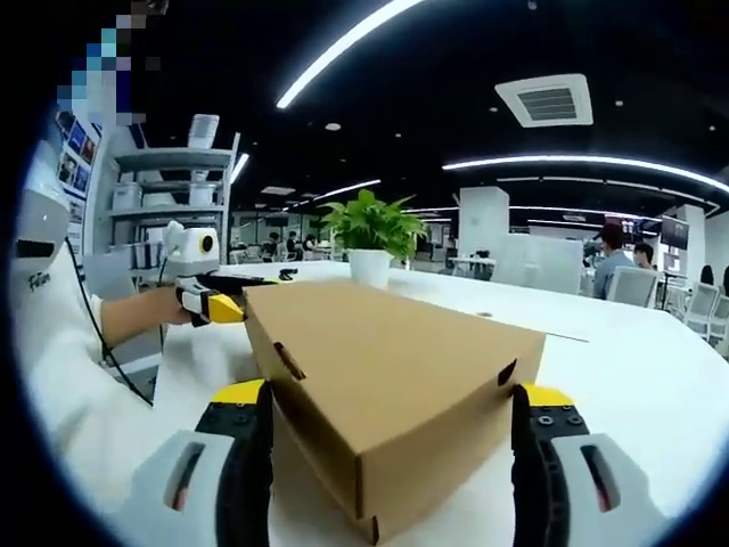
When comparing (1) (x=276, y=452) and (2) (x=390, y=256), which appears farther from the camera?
(2) (x=390, y=256)

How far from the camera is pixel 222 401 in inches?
2.94

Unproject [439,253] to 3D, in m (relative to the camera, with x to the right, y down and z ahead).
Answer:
(1.233, -0.536, 5.180)

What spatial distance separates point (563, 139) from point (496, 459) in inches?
147.17

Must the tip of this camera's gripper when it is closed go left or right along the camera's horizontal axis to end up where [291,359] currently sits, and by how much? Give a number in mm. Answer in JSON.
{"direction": "left", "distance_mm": 55}

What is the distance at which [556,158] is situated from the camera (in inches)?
104.70

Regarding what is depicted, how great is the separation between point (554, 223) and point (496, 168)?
233.9cm

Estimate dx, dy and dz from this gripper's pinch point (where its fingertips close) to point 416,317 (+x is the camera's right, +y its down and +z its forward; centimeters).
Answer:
(1.2, -2.7, 4.0)

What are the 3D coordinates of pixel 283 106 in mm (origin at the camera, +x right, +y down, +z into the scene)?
(-1177, -2014, 2102)

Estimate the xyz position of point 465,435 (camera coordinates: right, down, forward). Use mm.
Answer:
(35, 68, 83)

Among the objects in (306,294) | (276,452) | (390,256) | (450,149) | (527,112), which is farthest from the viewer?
(450,149)

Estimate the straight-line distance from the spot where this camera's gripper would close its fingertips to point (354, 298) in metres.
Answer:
0.108

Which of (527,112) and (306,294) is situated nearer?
(306,294)

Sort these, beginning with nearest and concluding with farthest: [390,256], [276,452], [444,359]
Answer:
[444,359] < [276,452] < [390,256]

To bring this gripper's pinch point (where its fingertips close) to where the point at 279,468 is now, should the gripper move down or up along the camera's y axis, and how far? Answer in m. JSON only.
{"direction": "down", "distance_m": 0.079}

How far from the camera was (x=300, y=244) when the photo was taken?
539.1 cm

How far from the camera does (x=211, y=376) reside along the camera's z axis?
0.209 meters

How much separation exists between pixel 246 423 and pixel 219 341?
1.046 feet

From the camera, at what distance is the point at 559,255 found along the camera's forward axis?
2.932 feet

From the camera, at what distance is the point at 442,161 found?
395.8 cm

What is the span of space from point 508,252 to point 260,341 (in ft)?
3.901

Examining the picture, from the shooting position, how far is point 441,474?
3.12 inches

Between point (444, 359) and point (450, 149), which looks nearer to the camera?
point (444, 359)

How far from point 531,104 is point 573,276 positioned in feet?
6.671

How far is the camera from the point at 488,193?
4.595 m

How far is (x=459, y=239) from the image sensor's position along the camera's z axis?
189.51 inches

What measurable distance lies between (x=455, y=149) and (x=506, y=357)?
13.440 ft
